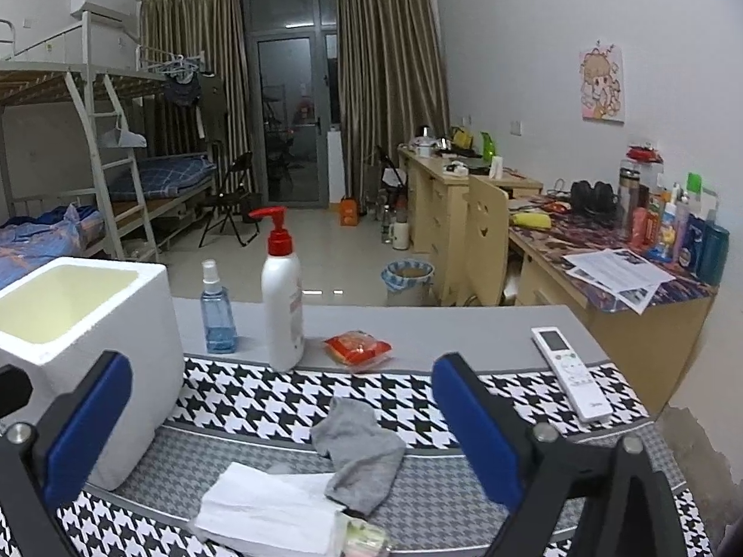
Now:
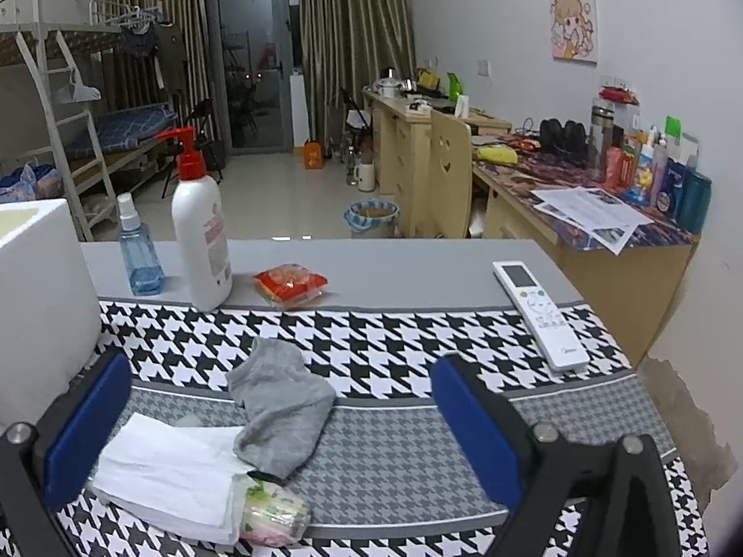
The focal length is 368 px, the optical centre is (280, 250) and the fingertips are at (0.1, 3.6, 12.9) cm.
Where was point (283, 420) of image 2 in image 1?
[365, 467]
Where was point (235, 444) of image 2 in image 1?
[328, 487]
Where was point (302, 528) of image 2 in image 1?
[387, 553]
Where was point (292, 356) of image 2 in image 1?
[367, 414]
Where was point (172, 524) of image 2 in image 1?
[278, 555]
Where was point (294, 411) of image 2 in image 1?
[375, 459]
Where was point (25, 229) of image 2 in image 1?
[132, 293]
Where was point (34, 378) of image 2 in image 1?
[129, 429]
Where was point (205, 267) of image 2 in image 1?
[287, 333]
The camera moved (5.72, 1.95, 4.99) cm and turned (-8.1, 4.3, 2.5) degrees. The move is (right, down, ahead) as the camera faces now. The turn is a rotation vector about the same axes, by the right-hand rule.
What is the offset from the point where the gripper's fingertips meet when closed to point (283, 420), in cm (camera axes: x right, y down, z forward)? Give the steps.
Match in image 1: (365, 467)
Lens distortion: too large to triangulate
Depth by eye ≈ 25.7 cm
Right of the camera ≈ 0.2 cm
Down from the camera ≈ 12.9 cm
From the fingertips = (right, down, depth) - fingertips = (0.2, 12.9, 25.7) - (0.1, 3.6, 12.9) = (0.1, 9.3, 12.8) cm
Between the fingers? no
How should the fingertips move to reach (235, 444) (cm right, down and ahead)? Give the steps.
Match in image 1: (328, 487)
Lens distortion: too large to triangulate
Depth by eye ≈ 22.7 cm
Right of the camera ≈ -3.1 cm
Down from the camera ≈ 13.4 cm
From the fingertips = (right, down, depth) - fingertips = (-3.1, 13.4, 22.7) - (0.1, 3.6, 12.9) = (-3.2, 9.8, 9.8) cm
Between the fingers? no
